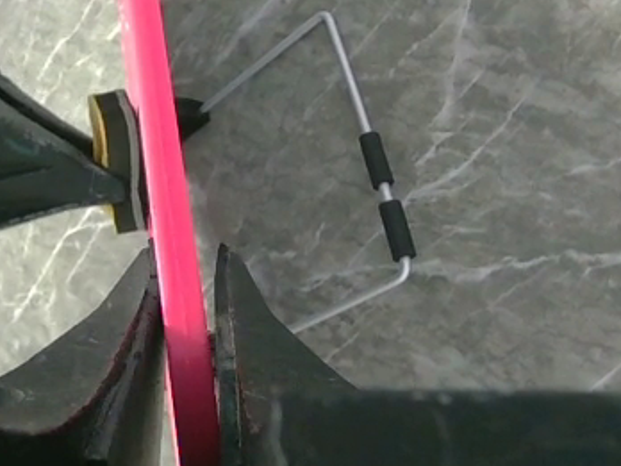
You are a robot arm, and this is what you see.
[INFO] pixel <307, 379> camera distance: 8.4cm
[INFO] pixel <339, 352> camera distance: 35.0cm
[INFO] pixel <40, 370> camera distance: 8.2cm
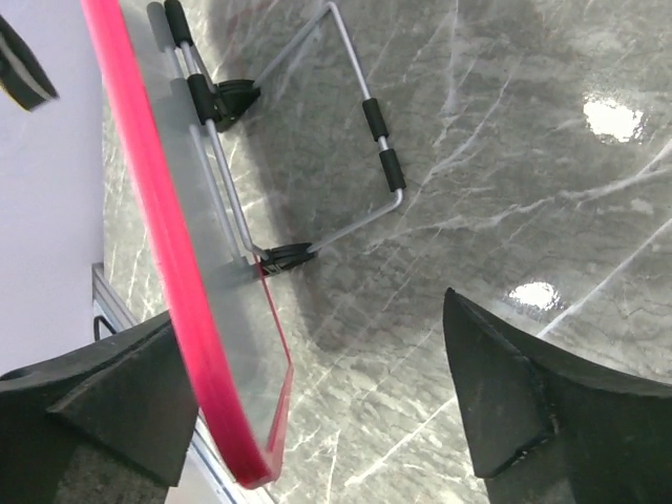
[INFO] pixel <8, 339> camera distance: 71.3cm
[INFO] pixel <502, 406> camera distance: 9.3cm
[INFO] pixel <365, 312> camera distance: 29.9cm
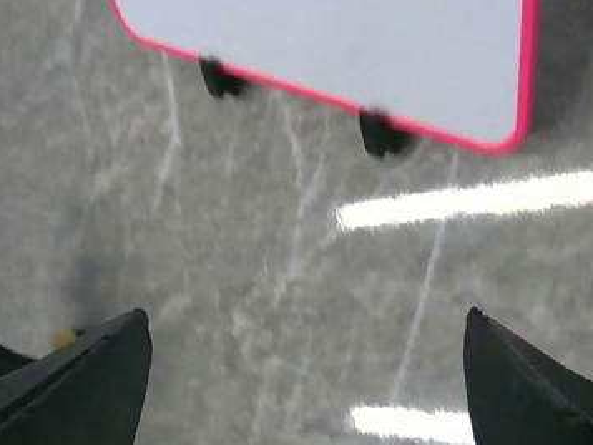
[INFO] pixel <168, 196> camera distance: 54.3cm
[INFO] pixel <243, 439> camera distance: 49.2cm
[INFO] pixel <161, 432> camera distance: 55.5cm
